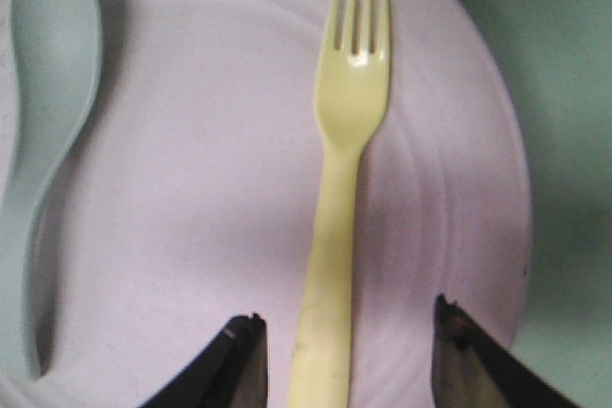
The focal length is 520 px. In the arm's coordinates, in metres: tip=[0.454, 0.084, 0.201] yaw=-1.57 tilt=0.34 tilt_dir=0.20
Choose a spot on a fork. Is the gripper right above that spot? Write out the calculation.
Fork: pixel (353, 73)
Where the gripper would land: (362, 289)
Gap right in the picture ≈ -0.001 m
Gap up in the picture ≈ 0.076 m
Picture right, in the arm's axes = (cos(yaw), sin(yaw)) = (cos(-1.57), sin(-1.57)) = (0.001, -1.000)
Picture up, in the arm's axes = (-sin(yaw), cos(yaw)) = (1.000, 0.001)
Move = gap right × picture right + gap up × picture up = -0.001 × (0.001, -1.000) + 0.076 × (1.000, 0.001) = (0.076, 0.001) m
Goal = tip + move = (0.454, 0.084) + (0.076, 0.001) = (0.530, 0.085) m
Distance to move = √(0.076² + 0.001²) = 0.076 m
Lined up (within 0.02 m)? 0.076 ≥ 0.02, so no
